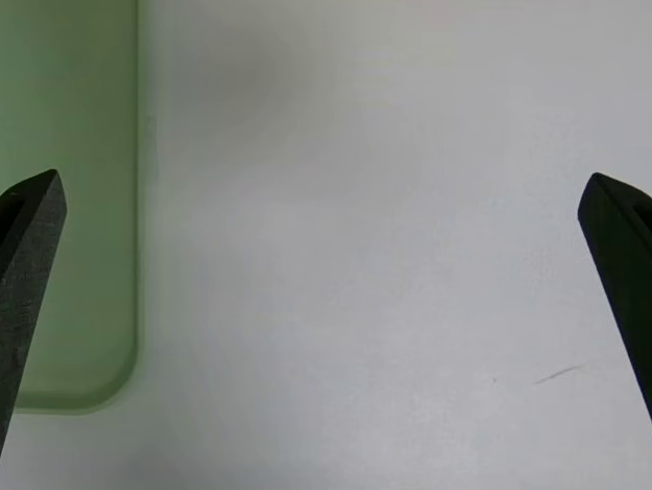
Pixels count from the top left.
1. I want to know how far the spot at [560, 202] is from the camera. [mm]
I'd say 330 millimeters.
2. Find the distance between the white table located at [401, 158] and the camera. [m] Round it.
Roughly 0.32 meters from the viewpoint.
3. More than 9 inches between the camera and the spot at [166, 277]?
Yes
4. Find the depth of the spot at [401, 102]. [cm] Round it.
32 centimeters, roughly.
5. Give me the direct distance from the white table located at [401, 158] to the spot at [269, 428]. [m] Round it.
About 0.14 meters, straight-line.
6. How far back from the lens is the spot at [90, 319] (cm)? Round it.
32 centimeters or so.
